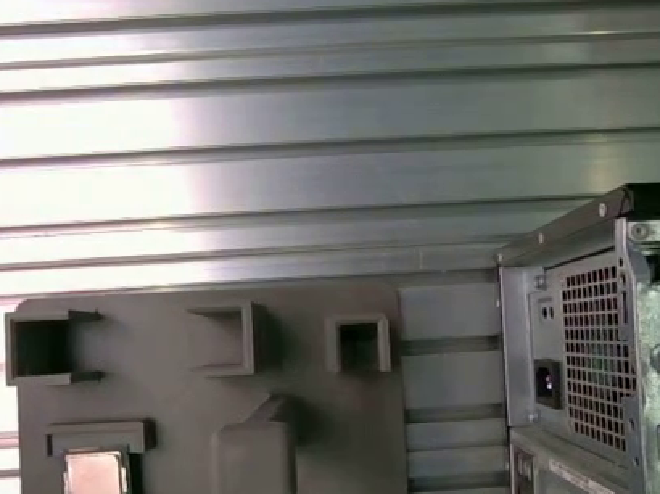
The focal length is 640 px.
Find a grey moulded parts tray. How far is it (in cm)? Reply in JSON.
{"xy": [214, 444], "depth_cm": 22.3}
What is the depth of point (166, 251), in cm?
36.9
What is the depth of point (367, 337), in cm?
35.3
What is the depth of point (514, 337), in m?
0.362
